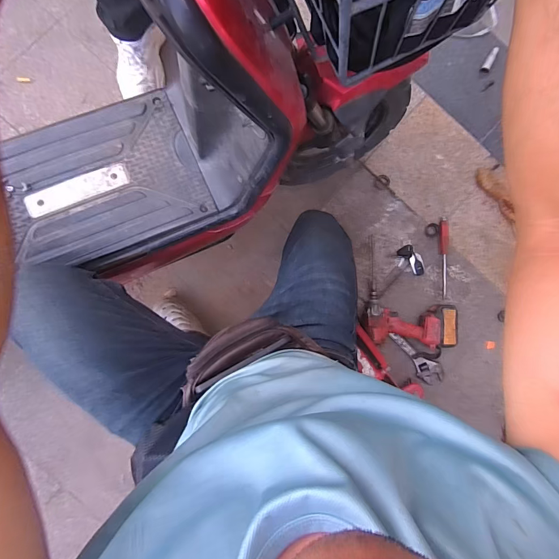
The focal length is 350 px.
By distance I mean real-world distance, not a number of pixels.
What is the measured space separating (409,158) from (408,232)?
0.228m

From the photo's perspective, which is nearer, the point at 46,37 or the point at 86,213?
the point at 86,213

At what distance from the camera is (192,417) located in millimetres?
532

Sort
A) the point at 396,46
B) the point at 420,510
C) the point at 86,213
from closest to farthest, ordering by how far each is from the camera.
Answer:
1. the point at 420,510
2. the point at 396,46
3. the point at 86,213

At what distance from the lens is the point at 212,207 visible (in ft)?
2.255

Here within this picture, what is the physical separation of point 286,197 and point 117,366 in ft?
2.054

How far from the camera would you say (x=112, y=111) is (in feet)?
2.292

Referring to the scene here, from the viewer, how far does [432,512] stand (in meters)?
0.202

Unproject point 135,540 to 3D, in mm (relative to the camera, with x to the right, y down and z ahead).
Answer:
(-93, 175, 253)

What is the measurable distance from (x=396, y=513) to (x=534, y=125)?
0.945 ft

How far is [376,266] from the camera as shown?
3.236 ft

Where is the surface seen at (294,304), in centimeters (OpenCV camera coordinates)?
(3.6, 4.8, 68.4)

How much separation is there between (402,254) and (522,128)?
0.758 metres

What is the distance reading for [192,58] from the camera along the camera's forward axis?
1.054ft

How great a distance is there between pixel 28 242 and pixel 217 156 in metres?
0.362

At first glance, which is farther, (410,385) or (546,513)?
(410,385)

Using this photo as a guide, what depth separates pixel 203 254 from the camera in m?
0.995

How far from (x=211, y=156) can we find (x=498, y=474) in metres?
0.639

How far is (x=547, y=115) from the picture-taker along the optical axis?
22.9 cm

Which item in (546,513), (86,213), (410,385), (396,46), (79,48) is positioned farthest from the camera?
(79,48)

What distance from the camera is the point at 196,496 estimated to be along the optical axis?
0.913 ft

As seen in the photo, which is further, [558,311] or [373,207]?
[373,207]

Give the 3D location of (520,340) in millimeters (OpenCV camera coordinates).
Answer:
(185, 47, 244)
